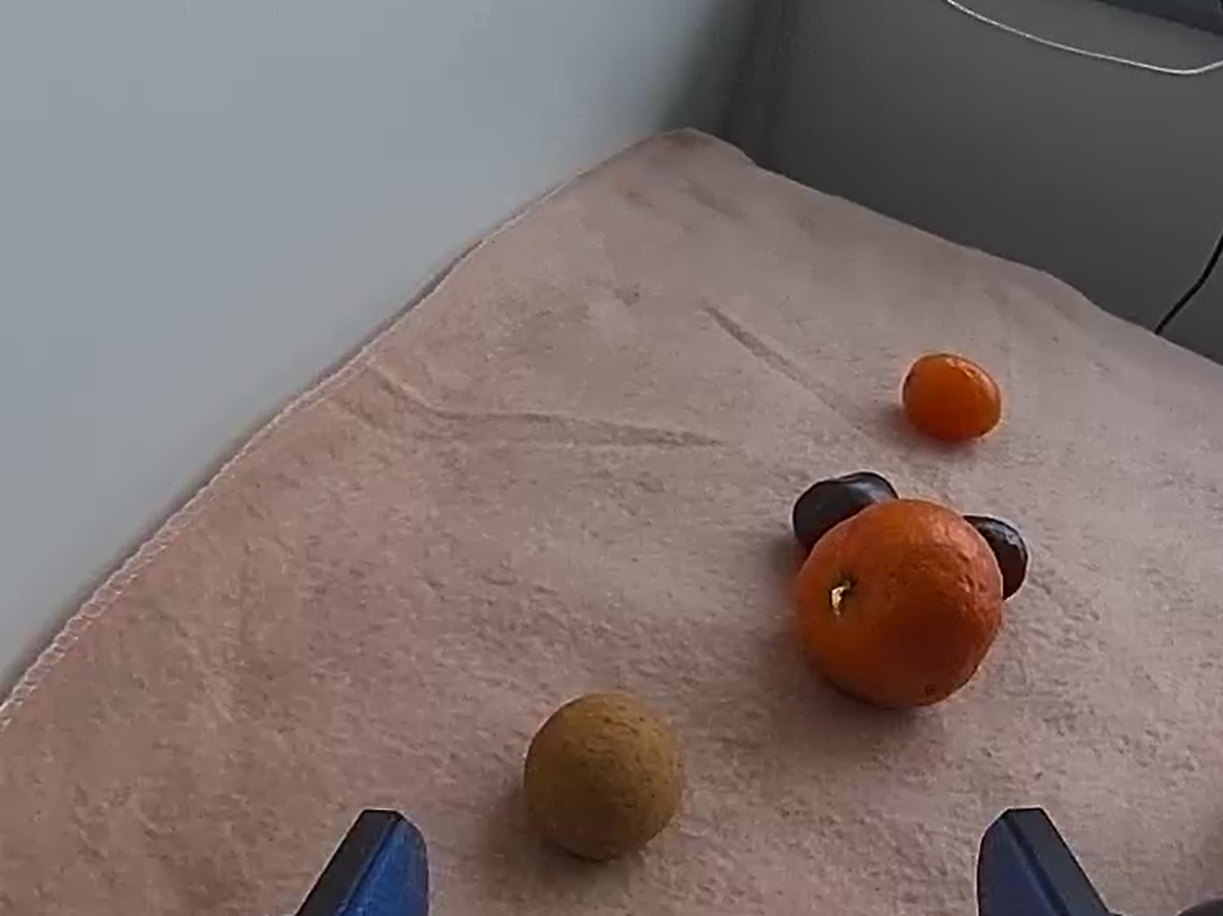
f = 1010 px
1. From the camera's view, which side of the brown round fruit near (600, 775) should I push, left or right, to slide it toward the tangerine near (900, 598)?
Left
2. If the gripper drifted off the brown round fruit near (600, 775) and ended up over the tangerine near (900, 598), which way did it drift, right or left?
Right
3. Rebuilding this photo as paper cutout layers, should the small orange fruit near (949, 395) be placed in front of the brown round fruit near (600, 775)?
No
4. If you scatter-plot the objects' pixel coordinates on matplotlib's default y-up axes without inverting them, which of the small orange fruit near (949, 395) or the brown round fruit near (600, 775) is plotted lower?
The small orange fruit
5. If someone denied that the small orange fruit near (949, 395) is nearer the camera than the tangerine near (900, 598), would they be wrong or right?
Right
